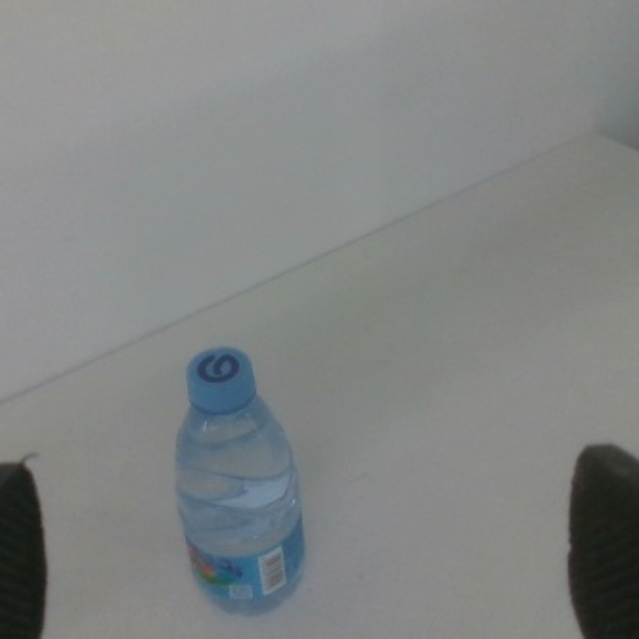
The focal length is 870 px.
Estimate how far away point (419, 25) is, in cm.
67.2
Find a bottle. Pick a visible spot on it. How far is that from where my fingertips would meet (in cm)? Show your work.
Where the fingertips would meet: at (308, 521), depth ≈ 11.9 cm
Bottle: at (238, 494), depth ≈ 41.9 cm
Forward = object depth - fingertip depth = 41.9 - 11.9 = 30.0 cm
Right of the fingertips ≈ -2.4 cm
Down from the fingertips ≈ 6.5 cm
Total distance = sqrt(forward^2 + right^2 + down^2) = sqrt(30.0^2 + (-2.4)^2 + 6.5^2) = 30.8 cm
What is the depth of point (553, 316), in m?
0.68
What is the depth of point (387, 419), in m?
0.61
